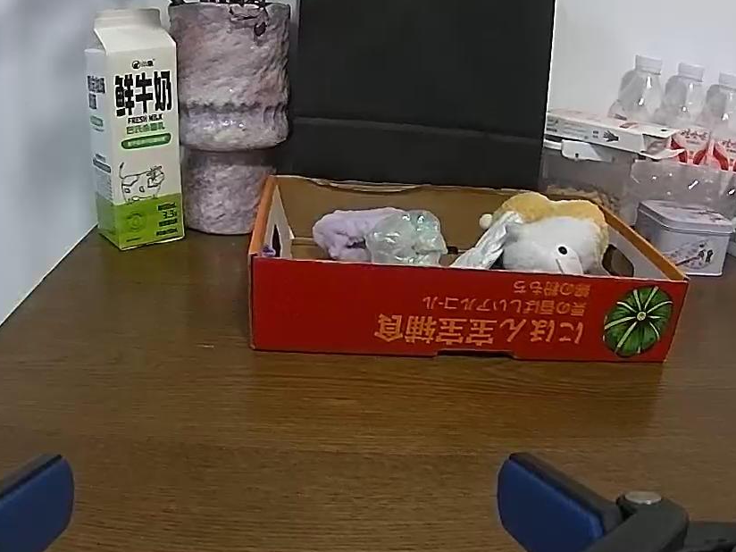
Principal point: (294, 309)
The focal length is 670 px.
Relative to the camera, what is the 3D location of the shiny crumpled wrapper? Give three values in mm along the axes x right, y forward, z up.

[97, 531, 43]

